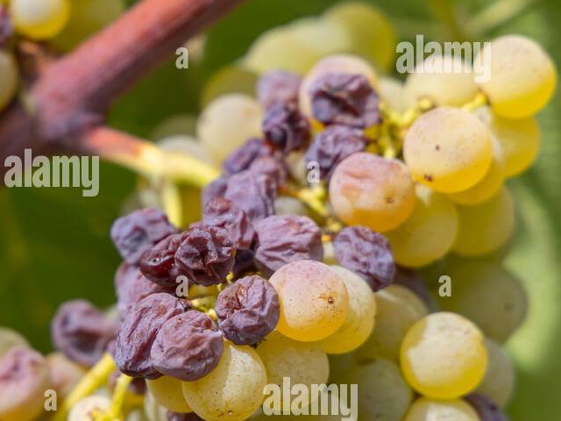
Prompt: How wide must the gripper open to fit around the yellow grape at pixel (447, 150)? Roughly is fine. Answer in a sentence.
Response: Side to side, the width of the yellow grape at pixel (447, 150) is about 14 mm.

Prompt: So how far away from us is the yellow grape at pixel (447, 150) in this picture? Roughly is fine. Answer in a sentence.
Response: The yellow grape at pixel (447, 150) sits 294 mm from the camera.

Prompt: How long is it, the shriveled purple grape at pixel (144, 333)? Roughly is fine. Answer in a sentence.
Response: End to end, the shriveled purple grape at pixel (144, 333) spans about 14 mm.

